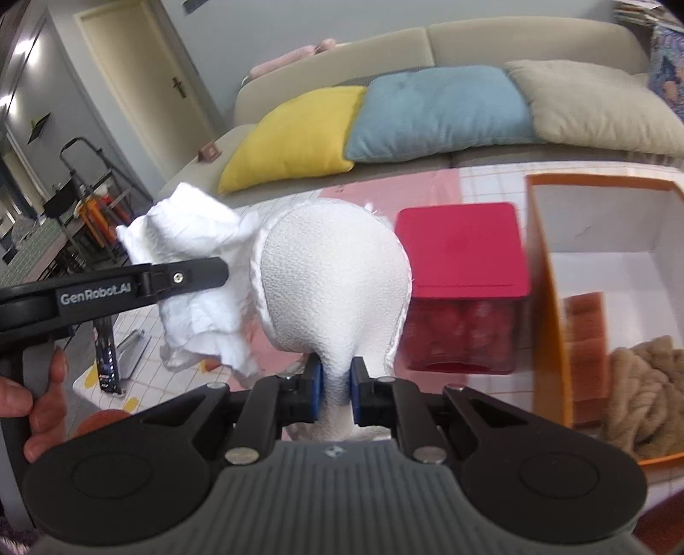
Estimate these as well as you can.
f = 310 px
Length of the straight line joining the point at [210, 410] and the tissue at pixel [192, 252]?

116 mm

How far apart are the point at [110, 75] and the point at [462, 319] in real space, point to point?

2912 mm

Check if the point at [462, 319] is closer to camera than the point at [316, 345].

no

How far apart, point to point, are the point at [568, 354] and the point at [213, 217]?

227 mm

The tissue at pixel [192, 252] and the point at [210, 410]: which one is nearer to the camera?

the point at [210, 410]

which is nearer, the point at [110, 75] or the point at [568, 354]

the point at [568, 354]

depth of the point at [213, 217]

174 mm

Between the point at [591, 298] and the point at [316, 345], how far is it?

186 mm

